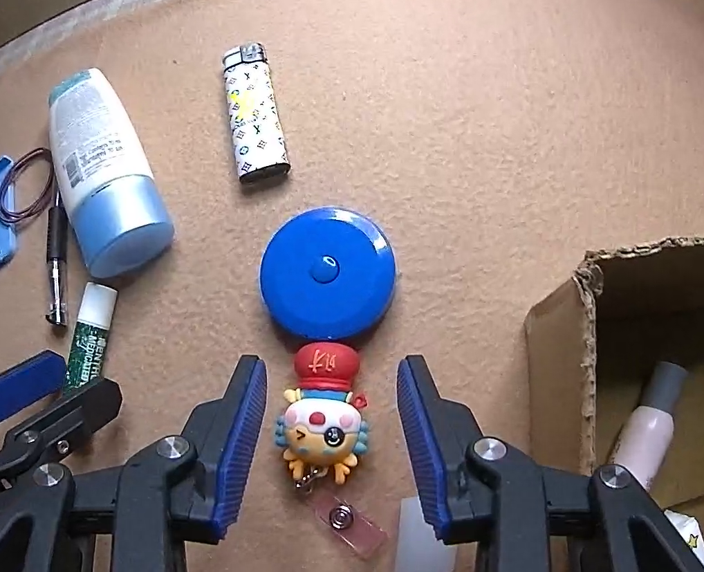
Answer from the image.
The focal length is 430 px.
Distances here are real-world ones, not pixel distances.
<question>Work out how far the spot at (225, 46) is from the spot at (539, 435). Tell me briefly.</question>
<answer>Around 24 cm.</answer>
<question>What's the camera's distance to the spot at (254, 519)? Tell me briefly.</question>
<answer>It's roughly 14 cm from the lens.</answer>
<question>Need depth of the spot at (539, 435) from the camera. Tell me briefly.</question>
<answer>Close to 13 cm.</answer>
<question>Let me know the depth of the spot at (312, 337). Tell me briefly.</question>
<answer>15 cm or so.</answer>
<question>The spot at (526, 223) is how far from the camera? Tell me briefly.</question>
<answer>The camera is 16 cm from the spot at (526, 223).</answer>
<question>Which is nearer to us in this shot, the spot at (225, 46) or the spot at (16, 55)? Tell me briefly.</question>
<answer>The spot at (225, 46), by the look of it.</answer>
